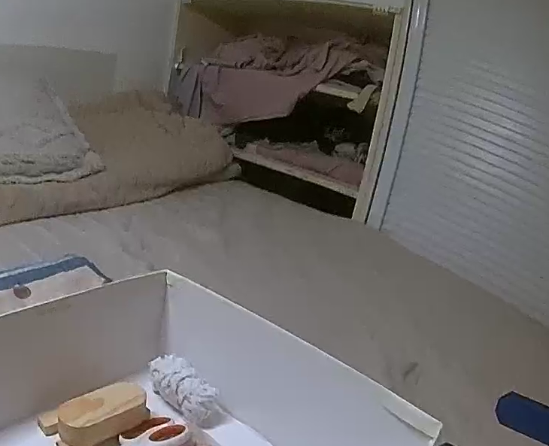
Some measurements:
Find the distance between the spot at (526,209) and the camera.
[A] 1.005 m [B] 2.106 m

A

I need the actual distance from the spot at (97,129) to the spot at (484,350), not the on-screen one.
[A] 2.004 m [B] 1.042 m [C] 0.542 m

B

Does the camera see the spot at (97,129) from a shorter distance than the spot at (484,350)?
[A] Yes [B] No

B

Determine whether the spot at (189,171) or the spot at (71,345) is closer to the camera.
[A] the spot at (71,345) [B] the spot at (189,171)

A

